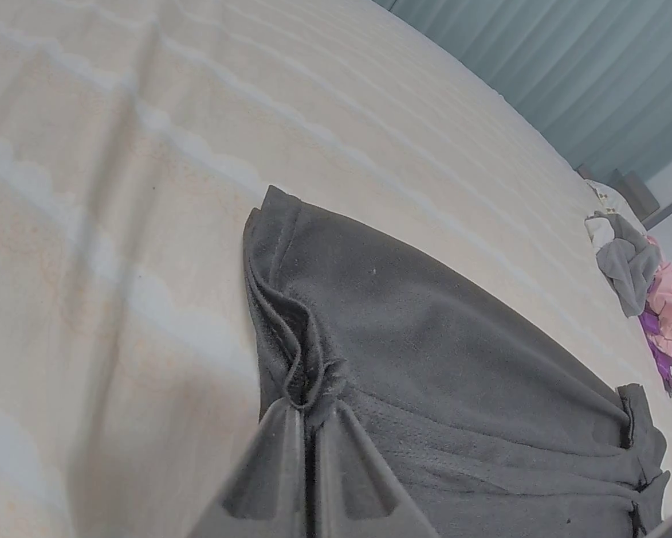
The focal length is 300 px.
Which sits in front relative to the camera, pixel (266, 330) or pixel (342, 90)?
pixel (266, 330)
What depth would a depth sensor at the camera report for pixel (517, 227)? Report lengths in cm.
28.6
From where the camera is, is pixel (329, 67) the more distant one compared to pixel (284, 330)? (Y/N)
Y.
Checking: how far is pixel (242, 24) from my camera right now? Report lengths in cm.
22.5
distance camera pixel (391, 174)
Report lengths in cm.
20.5
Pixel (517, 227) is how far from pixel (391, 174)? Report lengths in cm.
17.4
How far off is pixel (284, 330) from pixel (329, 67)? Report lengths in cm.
26.9
